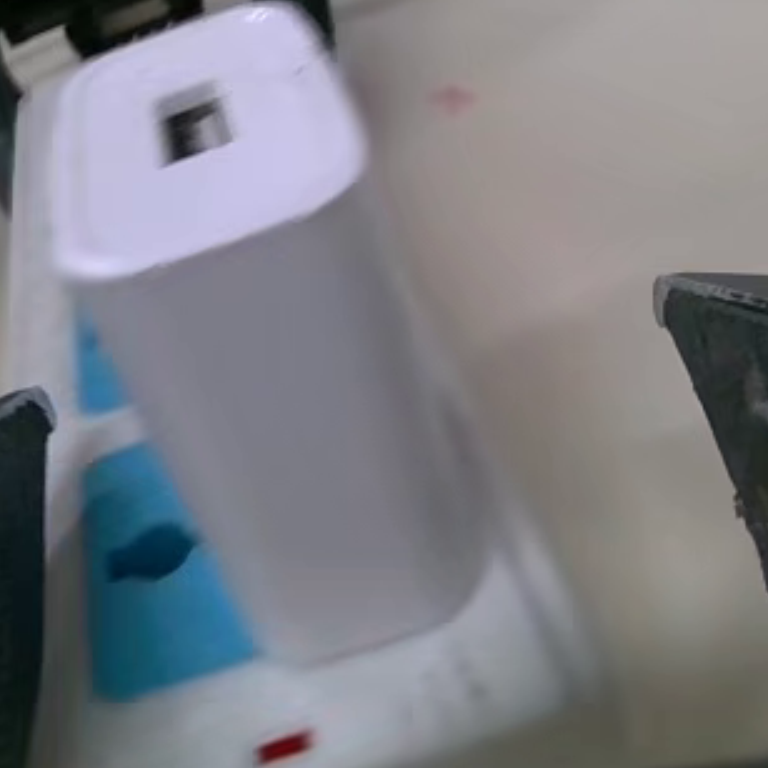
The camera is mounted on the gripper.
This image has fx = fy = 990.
The estimated width of the white charger is 23 mm.
The real-world length of the white charger comes to approximately 65 mm.
The white charger sits 75 mm from the camera.
